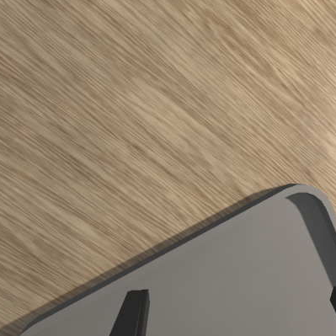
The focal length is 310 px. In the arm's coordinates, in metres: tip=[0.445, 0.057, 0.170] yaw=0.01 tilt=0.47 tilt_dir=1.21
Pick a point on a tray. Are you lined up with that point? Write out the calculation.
Tray: pixel (219, 303)
Spot straight below the gripper: (187, 227)
Offset right in the picture: about 0.028 m
Offset up in the picture: about -0.067 m
Picture right, in the arm's axes = (cos(yaw), sin(yaw)) = (cos(0.01), sin(0.01)) = (1.000, 0.010)
Picture up, in the arm's axes = (-sin(yaw), cos(yaw)) = (-0.010, 1.000)
Move = offset right * picture right + offset up * picture up = 0.028 * (1.000, 0.010) + (-0.067) * (-0.010, 1.000) = (0.029, -0.067) m
Goal = tip + move = (0.445, 0.057) + (0.029, -0.067) = (0.474, -0.010) m
Length of the move = sqrt(0.029^2 + (-0.067)^2) = 0.073 m
Lined up (within 0.02 m)? 0.073 >= 0.02, so no
